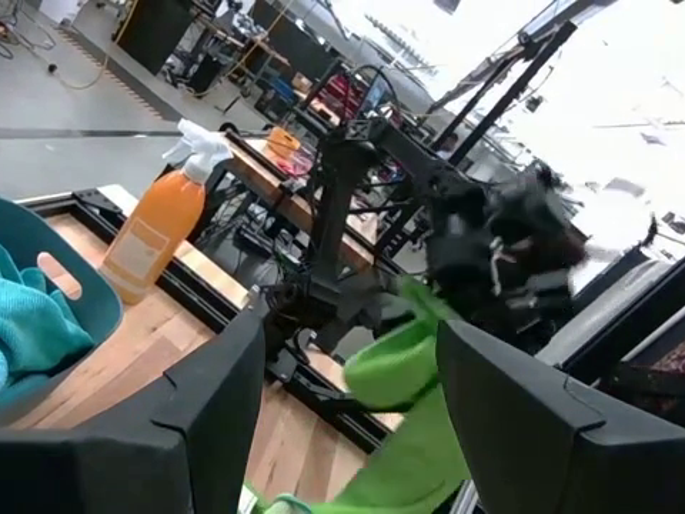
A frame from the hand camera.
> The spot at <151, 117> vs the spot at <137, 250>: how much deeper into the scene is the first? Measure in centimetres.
Roughly 354.3 cm
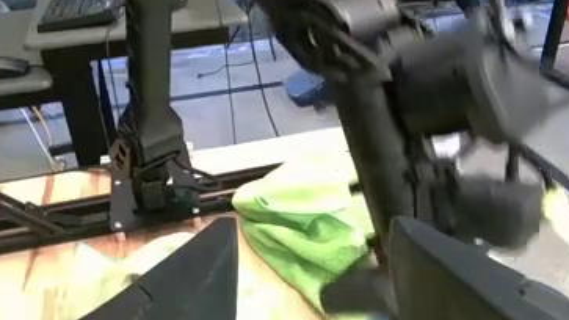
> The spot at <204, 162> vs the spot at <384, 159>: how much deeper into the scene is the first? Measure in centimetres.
Roughly 54.1 cm
